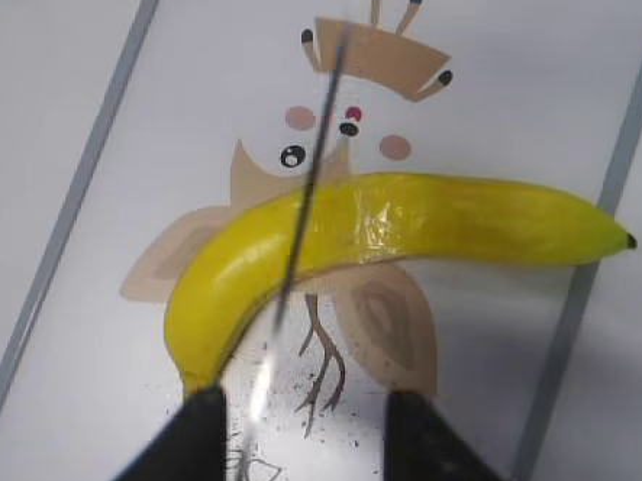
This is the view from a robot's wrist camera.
How much more forward travel do the fingers need to be level with the banana at (406, 220)? 0.154 meters
How far does the banana at (406, 220) sit to either side of the jaws? right by 0.039 meters
